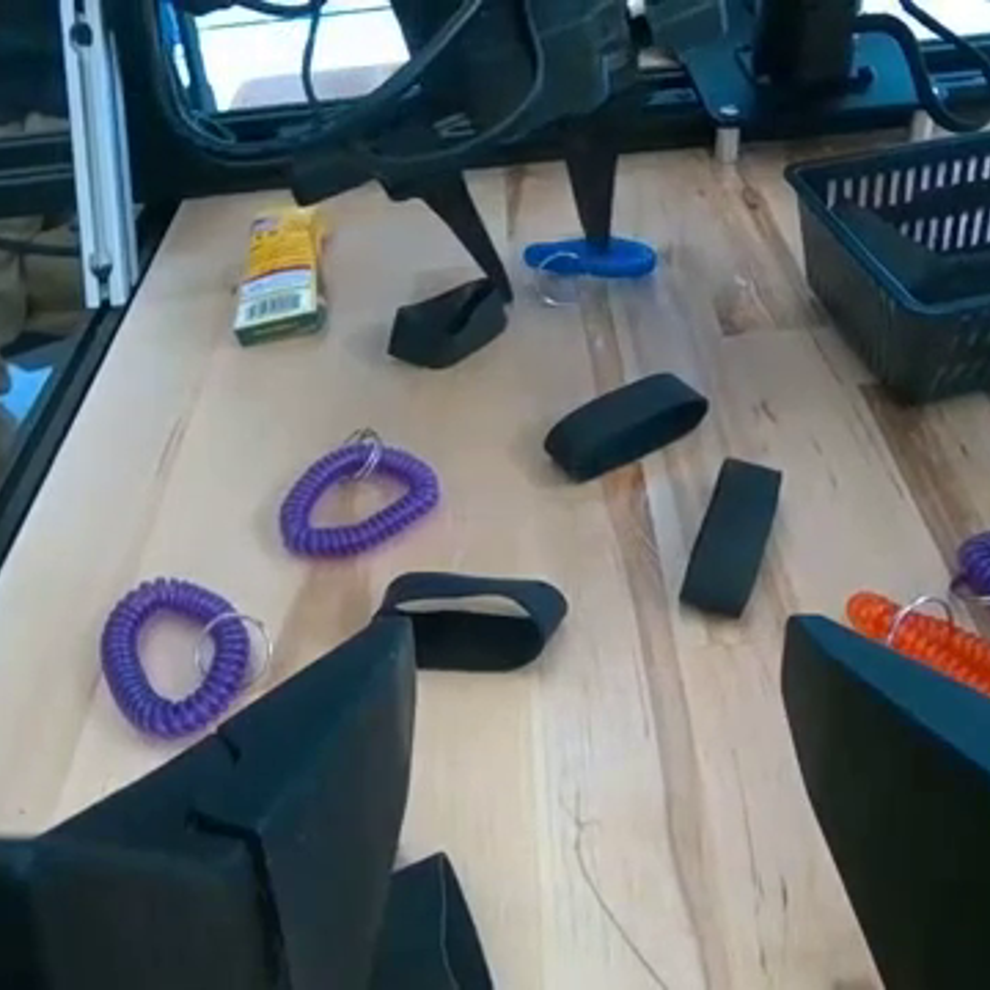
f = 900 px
Input: In the camera frame (x forward, y left, z up), what are the coordinates of the yellow packet if the origin is placed at the point where the gripper's fingertips meet? Use cm.
Output: (27.9, 12.0, 9.7)
Input: Give the purple coil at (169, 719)'s location relative to the fingertip point as (x, y, z) in cm; axes follow the camera with x forward, y left, z up.
Output: (14.4, 11.4, -4.6)
